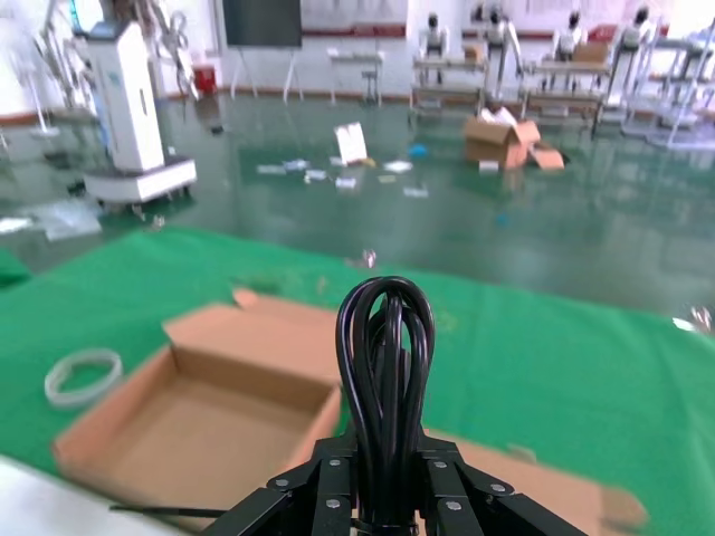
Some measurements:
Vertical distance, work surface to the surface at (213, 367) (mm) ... 29
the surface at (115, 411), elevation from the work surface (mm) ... 28
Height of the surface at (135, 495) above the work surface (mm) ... 23
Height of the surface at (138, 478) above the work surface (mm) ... 0
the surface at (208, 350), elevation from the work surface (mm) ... 50
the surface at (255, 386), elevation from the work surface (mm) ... 15
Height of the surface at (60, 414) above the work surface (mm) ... 0
